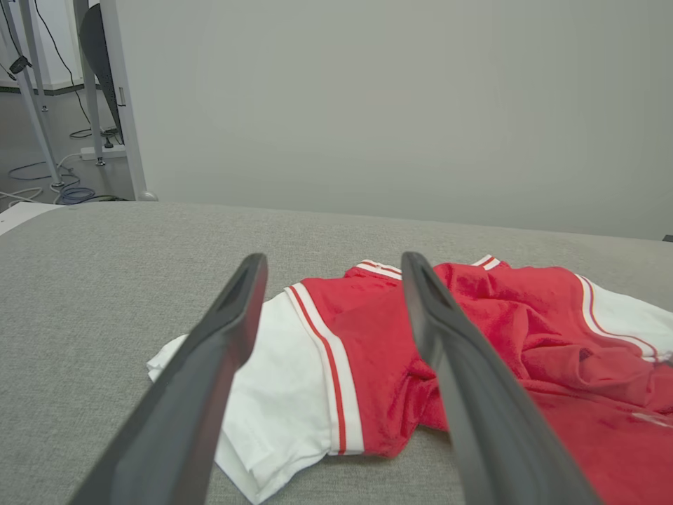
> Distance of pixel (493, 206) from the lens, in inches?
28.5 in
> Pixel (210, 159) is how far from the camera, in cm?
68.1 cm
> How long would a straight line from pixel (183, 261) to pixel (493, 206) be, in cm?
62.5 cm
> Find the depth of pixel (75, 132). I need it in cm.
179.7 cm
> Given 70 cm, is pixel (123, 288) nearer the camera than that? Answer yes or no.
yes
